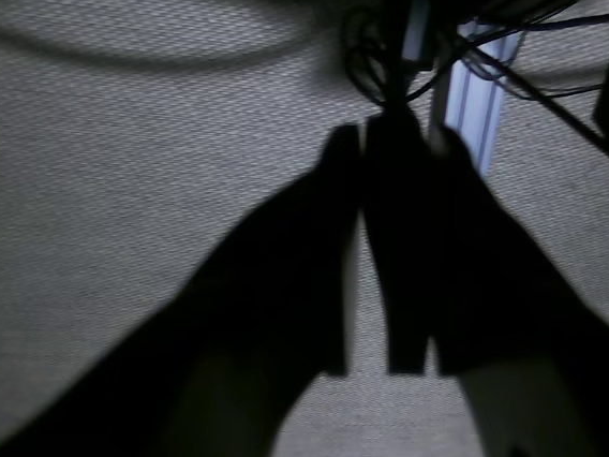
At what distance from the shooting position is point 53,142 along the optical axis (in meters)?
0.41

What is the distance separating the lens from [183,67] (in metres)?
0.38

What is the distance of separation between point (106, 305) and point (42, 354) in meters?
0.08

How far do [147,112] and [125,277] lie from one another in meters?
0.14

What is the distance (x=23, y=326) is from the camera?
1.655 ft

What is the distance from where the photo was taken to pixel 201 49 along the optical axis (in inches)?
14.53

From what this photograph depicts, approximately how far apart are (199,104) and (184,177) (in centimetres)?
5.8

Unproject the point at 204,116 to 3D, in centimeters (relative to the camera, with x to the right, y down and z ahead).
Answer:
(-6.3, -7.4, 39.5)

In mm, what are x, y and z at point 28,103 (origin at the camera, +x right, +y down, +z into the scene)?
(-173, -80, 400)

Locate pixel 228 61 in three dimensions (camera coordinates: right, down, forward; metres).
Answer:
(-0.045, -0.104, 0.372)

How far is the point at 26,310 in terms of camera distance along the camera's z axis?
497mm

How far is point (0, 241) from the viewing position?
463mm

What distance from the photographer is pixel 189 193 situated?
430 mm

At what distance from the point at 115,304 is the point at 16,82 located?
0.18m

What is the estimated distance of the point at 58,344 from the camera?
51.3 cm

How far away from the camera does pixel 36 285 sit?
484 millimetres
